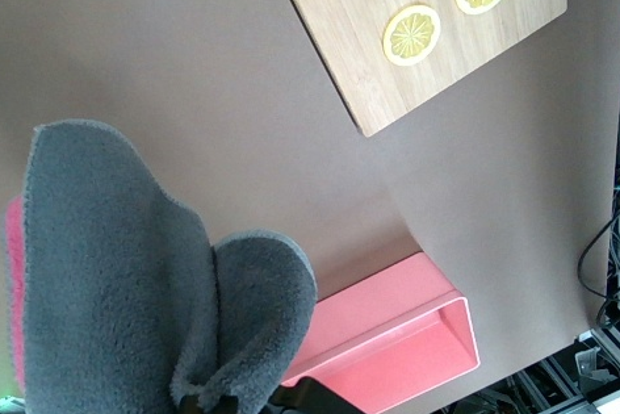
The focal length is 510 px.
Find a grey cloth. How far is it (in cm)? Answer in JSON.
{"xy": [145, 316], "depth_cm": 17.5}
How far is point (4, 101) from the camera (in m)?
0.456
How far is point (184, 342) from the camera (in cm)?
18.1
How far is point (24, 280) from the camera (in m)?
0.163
